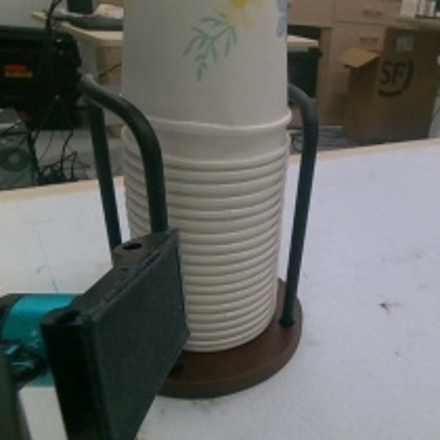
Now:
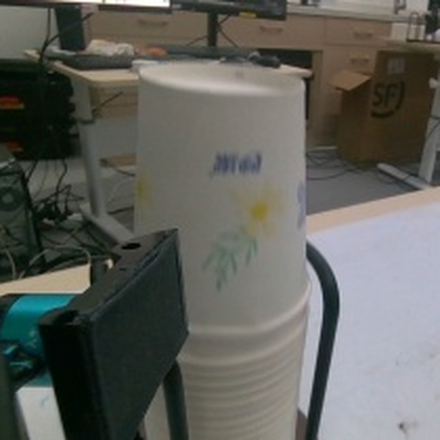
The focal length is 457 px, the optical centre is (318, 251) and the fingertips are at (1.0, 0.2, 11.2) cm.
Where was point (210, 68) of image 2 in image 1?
out of view
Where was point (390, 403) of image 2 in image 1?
[374, 288]
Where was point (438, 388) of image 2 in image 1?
[423, 280]
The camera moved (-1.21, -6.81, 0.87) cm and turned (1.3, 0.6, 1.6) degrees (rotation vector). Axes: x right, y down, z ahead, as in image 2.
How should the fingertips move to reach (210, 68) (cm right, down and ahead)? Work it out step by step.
Match in image 1: out of view, so can't triangulate
Depth ≈ 14.9 cm
Right of the camera = (x - centre x) × depth / focal length = (210 - 318) × 14.9 / 457 = -3.5 cm
Down from the camera = (y - centre y) × depth / focal length = (68 - 251) × 14.9 / 457 = -6.0 cm
Offset = (right, down, depth) - fingertips = (-3.5, -6.0, 14.9) - (1.0, 0.2, 11.2) = (-4.5, -6.2, 3.7) cm
Would the fingertips close on that exact spot? no
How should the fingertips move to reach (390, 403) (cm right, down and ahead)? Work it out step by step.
Match in image 1: (374, 288)
Lens distortion: small
Corrected for the turn = (374, 288) rotated by (-1.3, -0.6, -1.6) degrees = (370, 297)
Shift in y = 297 - 403 = -106 px
Pixels from centre = 297 - 251 = 46 px
Depth = (focal length × move down - pixels from centre × move ahead) / shift = (457 × (-6.81) - 46 × 0.87) / (-106) = (-3112.17 - 40.02) / (-106) = -3152.19 / (-106) = 29.7 cm
Right of the camera = (x - centre x) × depth / focal length = (390 - 318) × 29.7 / 457 = 4.7 cm
Down from the camera = (y - centre y) × depth / focal length = (403 - 251) × 29.7 / 457 = 9.9 cm
Offset = (right, down, depth) - fingertips = (4.7, 9.9, 29.7) - (1.0, 0.2, 11.2) = (3.7, 9.7, 18.5) cm
Would the fingertips close on that exact spot? no
